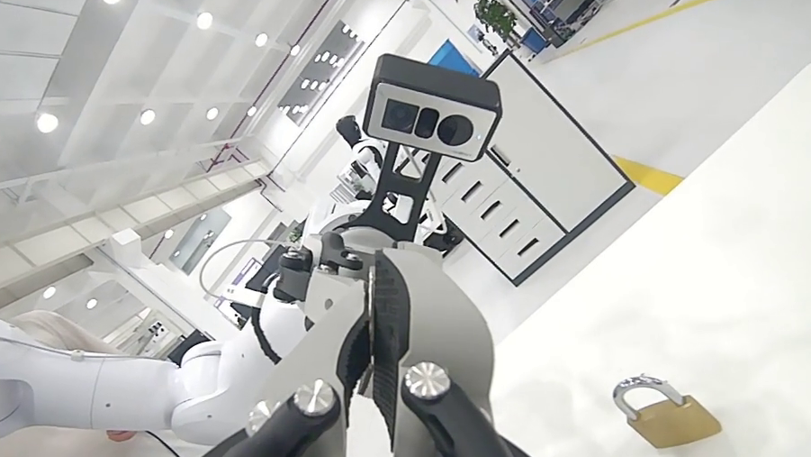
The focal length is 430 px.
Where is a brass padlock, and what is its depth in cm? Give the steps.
Location: (671, 422)
Edges: (624, 379), (695, 441)
Apparent span = √((695 − 624)² + (441 − 379)²) = 94 px
Actual span ≈ 5.6 cm
Distance = focal length × actual span ÷ apparent span = 430 × 5.6 ÷ 94 = 25.6 cm
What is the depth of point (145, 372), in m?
0.52
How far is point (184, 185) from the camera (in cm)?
577.7
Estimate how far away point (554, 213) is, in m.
2.10
